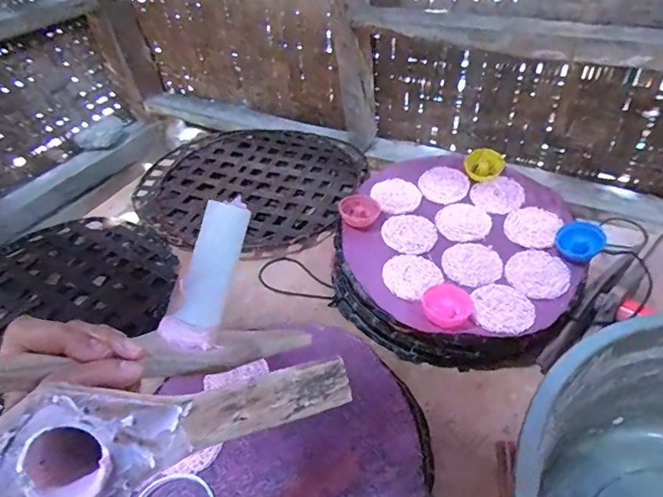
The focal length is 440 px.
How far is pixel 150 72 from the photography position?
1161 mm

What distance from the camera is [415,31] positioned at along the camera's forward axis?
76.2 centimetres

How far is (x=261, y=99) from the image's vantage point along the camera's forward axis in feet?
3.63

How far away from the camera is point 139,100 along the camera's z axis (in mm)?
1222

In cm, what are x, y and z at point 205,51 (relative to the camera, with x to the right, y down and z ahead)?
(-30.7, -48.4, 109.8)

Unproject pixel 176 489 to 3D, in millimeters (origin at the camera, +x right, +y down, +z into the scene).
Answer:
(-166, 260, 483)

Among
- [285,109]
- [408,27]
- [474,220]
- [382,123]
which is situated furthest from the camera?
[285,109]

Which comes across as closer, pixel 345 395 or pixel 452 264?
pixel 345 395

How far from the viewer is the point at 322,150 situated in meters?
0.93

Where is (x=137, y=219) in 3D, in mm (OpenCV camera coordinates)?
(-354, -54, 824)

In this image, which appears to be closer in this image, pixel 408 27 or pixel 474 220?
pixel 474 220

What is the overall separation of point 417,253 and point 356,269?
9.3 cm

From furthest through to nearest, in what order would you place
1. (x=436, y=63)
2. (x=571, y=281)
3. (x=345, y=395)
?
(x=436, y=63) > (x=571, y=281) > (x=345, y=395)

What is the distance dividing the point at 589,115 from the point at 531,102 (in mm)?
106

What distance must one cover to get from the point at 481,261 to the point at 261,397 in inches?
18.07

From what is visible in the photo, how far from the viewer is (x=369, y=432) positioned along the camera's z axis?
1.685 ft

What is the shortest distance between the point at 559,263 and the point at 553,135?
36.0 centimetres

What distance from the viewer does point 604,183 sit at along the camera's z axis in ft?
2.72

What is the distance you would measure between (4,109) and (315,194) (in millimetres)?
747

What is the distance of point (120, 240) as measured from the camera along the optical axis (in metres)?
0.76

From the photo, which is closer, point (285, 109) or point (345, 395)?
point (345, 395)

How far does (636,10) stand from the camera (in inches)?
26.29

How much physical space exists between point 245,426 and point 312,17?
3.035 feet
